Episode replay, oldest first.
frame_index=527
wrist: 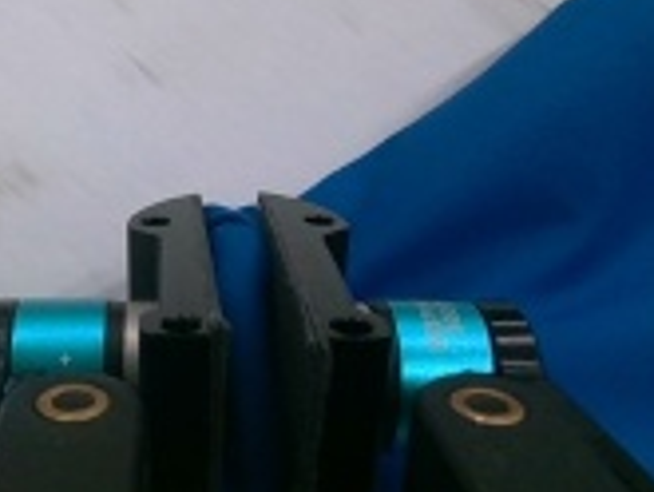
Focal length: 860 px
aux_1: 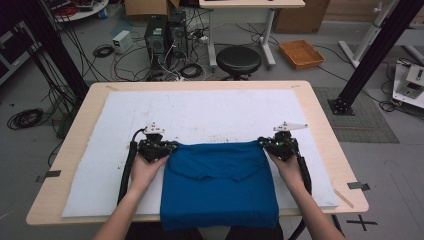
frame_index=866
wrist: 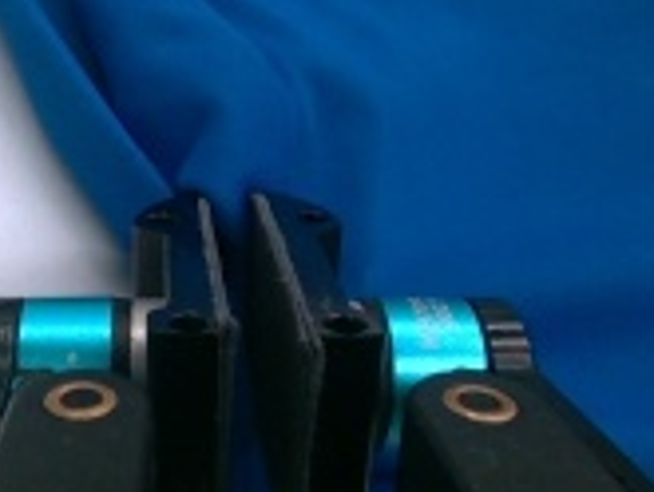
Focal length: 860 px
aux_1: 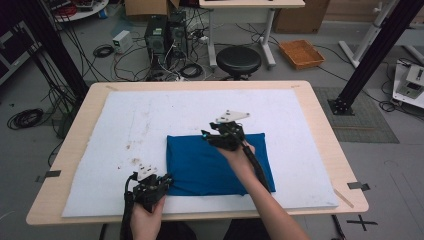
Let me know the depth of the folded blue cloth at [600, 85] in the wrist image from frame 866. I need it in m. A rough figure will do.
0.16

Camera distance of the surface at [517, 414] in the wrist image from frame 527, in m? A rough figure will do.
0.08

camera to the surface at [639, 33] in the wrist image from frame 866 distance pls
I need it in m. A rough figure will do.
0.18

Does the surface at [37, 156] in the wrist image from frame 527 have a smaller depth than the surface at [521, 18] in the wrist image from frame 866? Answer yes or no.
yes

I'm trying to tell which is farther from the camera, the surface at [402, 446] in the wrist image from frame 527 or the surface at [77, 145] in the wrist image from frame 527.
surface at [77, 145] in the wrist image from frame 527

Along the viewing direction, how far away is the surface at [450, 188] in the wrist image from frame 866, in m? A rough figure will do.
0.13

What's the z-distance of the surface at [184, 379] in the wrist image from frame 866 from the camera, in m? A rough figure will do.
0.08

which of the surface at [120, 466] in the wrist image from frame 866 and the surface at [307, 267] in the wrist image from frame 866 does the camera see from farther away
surface at [307, 267] in the wrist image from frame 866

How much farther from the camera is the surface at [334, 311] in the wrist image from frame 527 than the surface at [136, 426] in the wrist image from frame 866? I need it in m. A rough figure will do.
0.02

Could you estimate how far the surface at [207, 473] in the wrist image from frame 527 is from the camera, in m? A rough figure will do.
0.09

